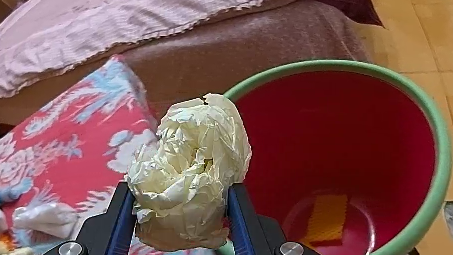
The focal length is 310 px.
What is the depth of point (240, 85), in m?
0.339
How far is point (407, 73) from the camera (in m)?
0.870
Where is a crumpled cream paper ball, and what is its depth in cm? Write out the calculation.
Position in the image: (191, 174)
Edge pixels: (136, 156), (231, 185)
Span in the image = √((231 - 136)² + (185 - 156)²) = 99 px
Physical span ≈ 4.0 cm
Distance = focal length · physical span / span in the image = 310 · 4.0 / 99 = 12.5 cm
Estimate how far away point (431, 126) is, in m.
0.206
